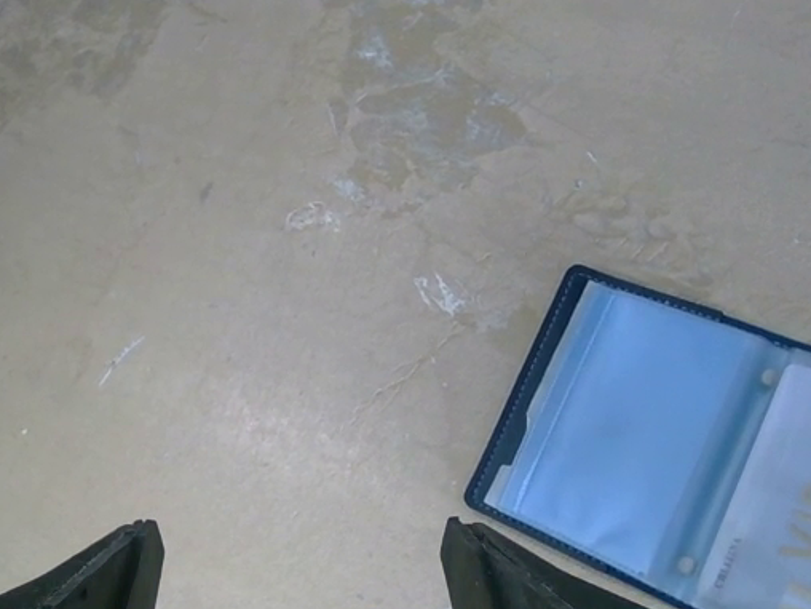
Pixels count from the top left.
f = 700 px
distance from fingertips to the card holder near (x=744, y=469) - 0.17 m
